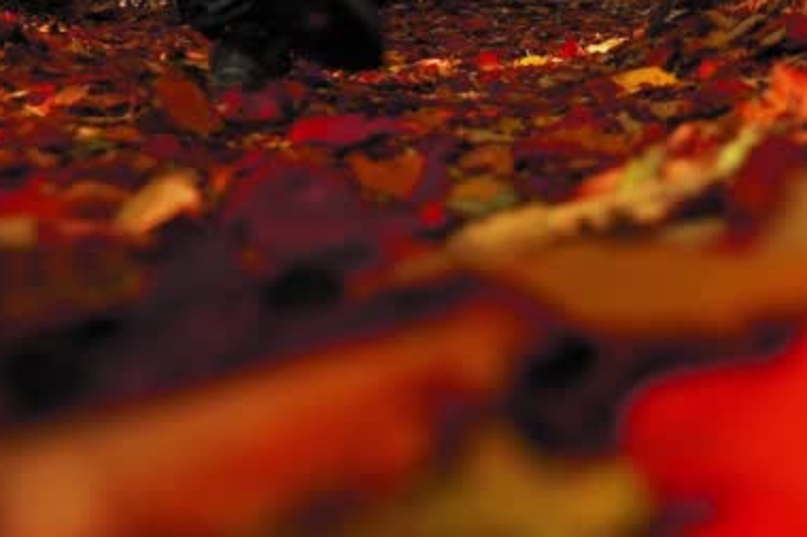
the red leaf near column 340, row 130 long side - 3.9 inches
nearest pick (the orange leaf near column 160, row 204, the red leaf near column 340, row 130) - the orange leaf
